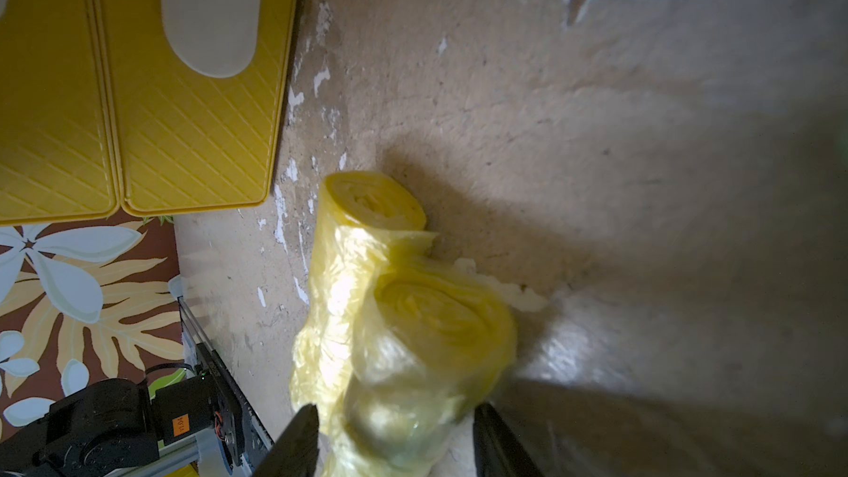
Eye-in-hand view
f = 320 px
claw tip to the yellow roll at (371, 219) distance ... 5.7 centimetres
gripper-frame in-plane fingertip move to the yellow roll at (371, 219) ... 0.7 centimetres left / 5.2 centimetres up
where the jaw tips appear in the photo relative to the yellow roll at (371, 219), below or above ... below
